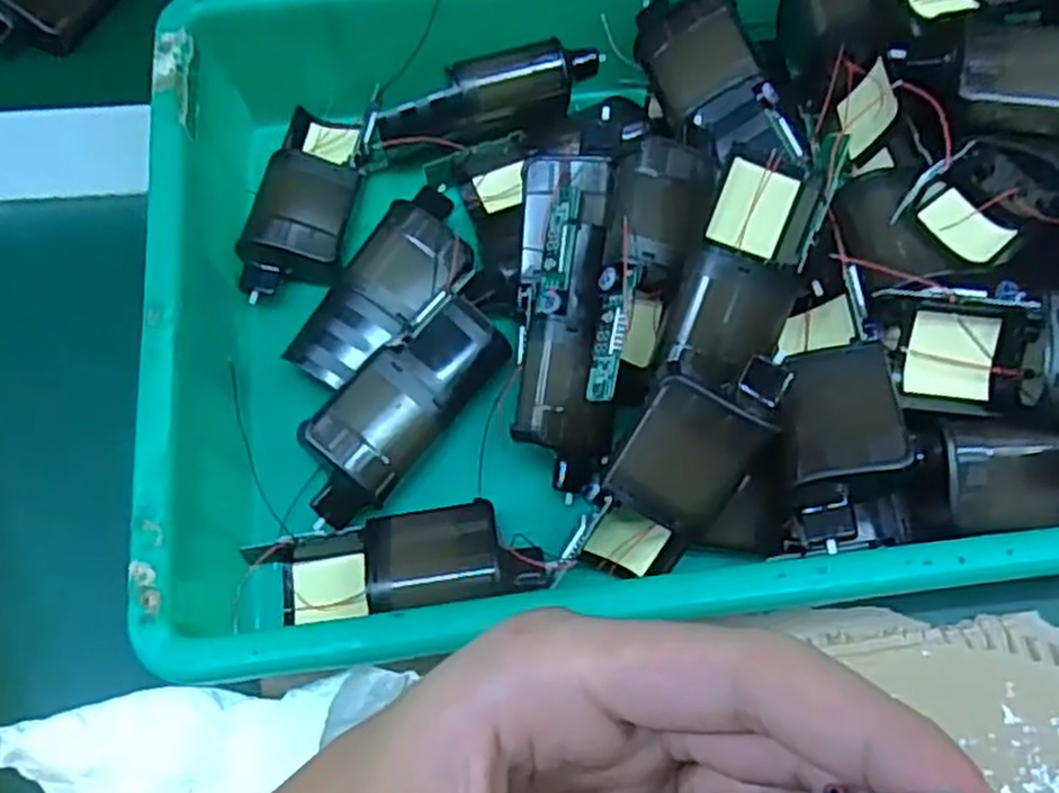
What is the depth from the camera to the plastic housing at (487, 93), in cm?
33.1
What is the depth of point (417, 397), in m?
0.280
